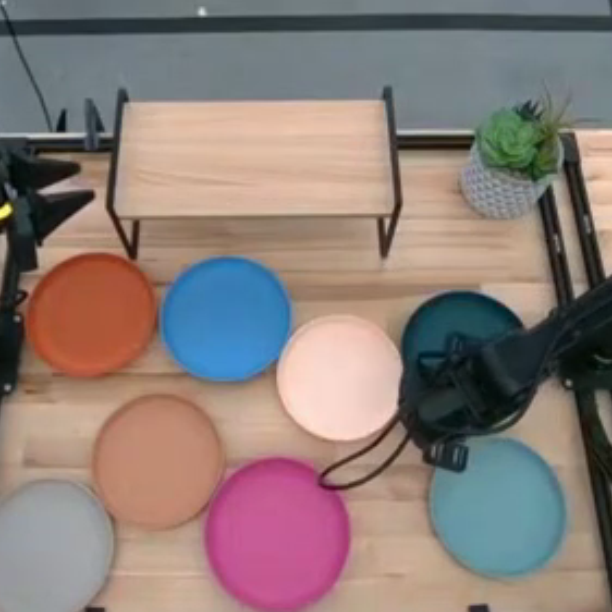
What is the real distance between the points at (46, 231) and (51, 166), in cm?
8.1
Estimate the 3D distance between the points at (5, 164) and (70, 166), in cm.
6.7
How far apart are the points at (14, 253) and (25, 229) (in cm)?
3.0
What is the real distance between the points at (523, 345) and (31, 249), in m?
0.51
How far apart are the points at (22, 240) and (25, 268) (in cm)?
3.6
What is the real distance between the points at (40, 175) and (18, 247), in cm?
13.2
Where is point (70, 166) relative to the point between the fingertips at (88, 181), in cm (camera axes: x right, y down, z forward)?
-2.1, -1.7, 0.6
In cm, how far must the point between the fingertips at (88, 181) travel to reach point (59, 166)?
3.5
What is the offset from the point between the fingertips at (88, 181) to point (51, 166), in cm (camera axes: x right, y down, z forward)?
-3.9, -1.6, -0.3
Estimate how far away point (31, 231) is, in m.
0.64
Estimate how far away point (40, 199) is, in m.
0.68
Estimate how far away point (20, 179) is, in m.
0.75
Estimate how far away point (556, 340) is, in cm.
71.9
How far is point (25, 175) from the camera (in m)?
0.74
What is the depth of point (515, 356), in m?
0.74
